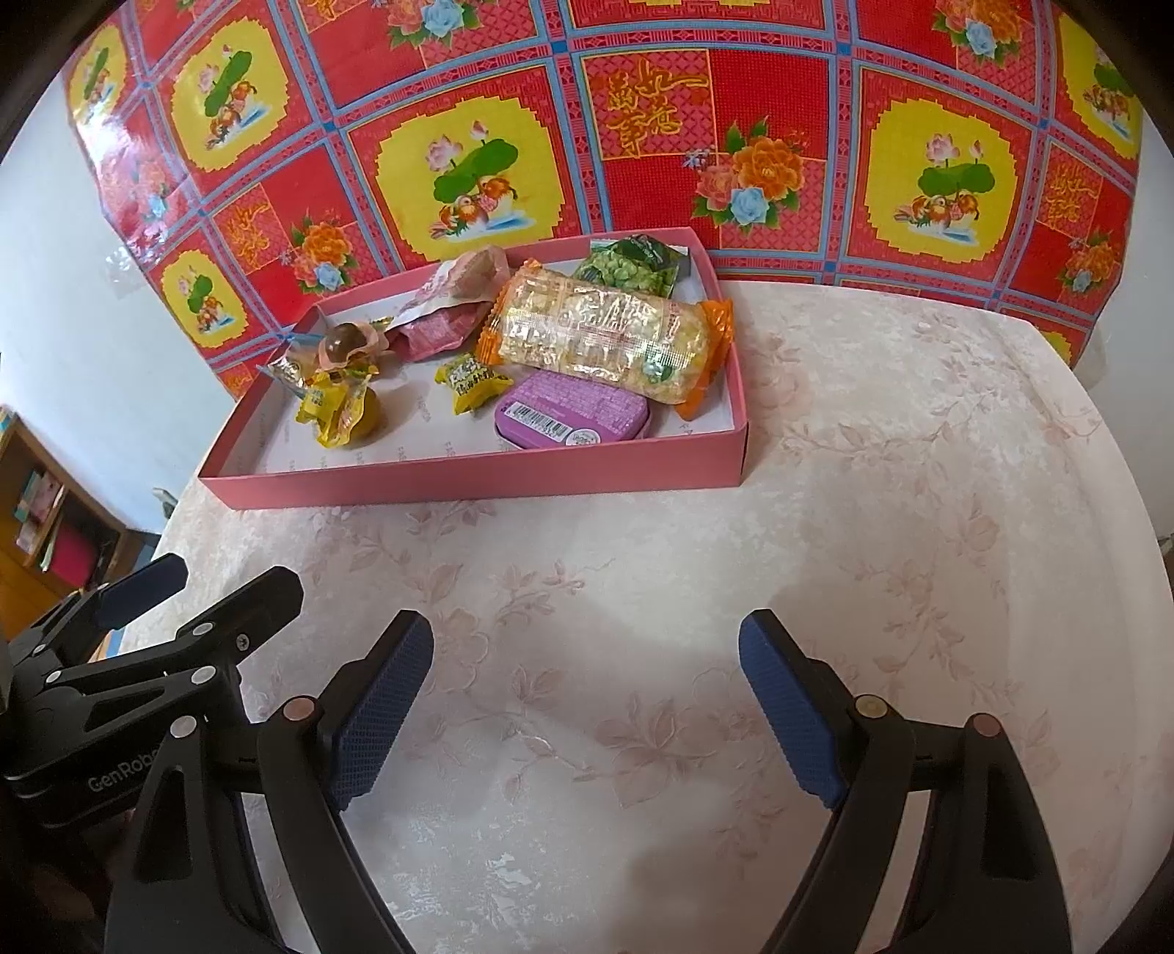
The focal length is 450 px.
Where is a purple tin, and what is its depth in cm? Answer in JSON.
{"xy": [573, 416], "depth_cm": 17.9}
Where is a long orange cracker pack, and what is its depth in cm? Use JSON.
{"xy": [602, 335], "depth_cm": 18.0}
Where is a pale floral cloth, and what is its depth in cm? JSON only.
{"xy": [880, 478], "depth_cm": 15.9}
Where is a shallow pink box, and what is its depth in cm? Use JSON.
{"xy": [469, 478], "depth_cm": 17.1}
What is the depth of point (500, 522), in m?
0.179
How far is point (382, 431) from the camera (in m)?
0.226
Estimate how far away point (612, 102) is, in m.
0.176
